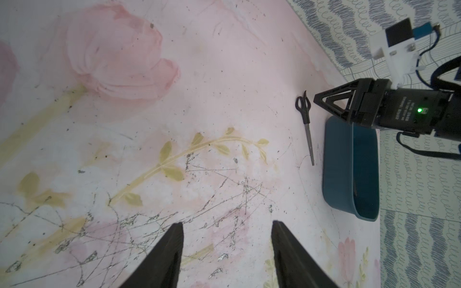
Query: If the hand keeps moving straight where it points, how far until the fingertips are level with the small scissors seen at 305,108?
Result: 29.9 centimetres
Query: Compared with the jaws, is the small scissors seen at 305,108 on the left or the right?
Result: right
